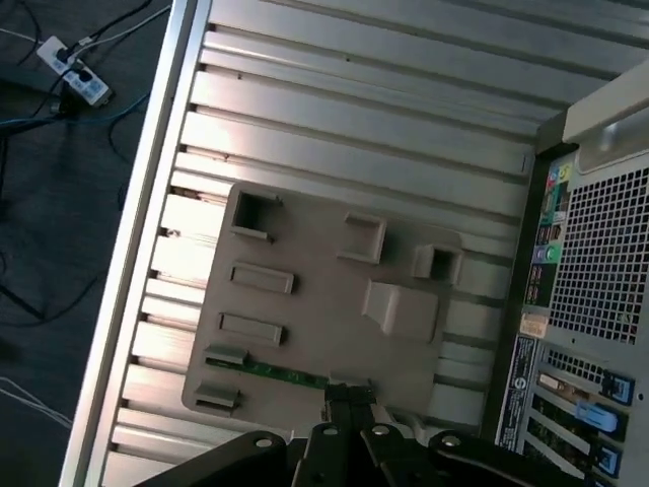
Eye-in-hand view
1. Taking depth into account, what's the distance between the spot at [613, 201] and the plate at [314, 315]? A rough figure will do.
Around 24 cm, point to point.
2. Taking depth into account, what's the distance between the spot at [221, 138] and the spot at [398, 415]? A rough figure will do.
Around 30 cm, point to point.
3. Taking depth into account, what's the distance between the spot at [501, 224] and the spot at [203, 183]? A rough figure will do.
Around 28 cm, point to point.
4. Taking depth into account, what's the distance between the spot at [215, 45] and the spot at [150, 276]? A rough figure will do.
Around 23 cm, point to point.
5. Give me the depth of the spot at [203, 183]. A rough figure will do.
Depth: 37 cm.
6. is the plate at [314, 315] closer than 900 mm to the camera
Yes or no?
Yes
